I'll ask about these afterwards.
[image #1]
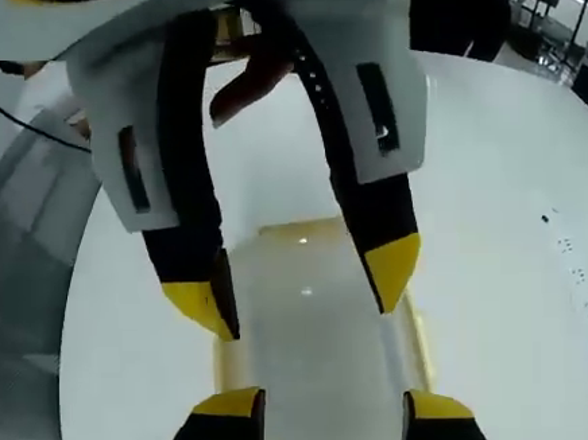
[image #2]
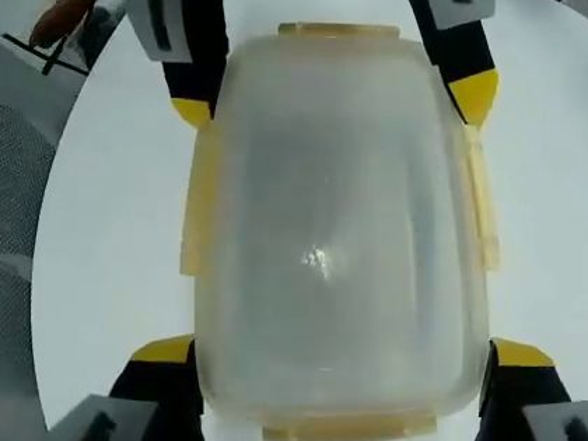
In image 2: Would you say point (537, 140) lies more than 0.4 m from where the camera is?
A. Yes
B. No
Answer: B
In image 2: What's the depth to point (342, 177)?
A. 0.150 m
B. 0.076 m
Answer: A
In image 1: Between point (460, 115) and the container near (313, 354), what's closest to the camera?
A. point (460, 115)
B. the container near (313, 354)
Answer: B
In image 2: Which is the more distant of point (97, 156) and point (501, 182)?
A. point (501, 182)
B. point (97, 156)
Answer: B
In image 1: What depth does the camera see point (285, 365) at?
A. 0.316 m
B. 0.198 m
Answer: B
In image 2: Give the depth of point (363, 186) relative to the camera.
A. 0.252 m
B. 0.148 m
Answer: B
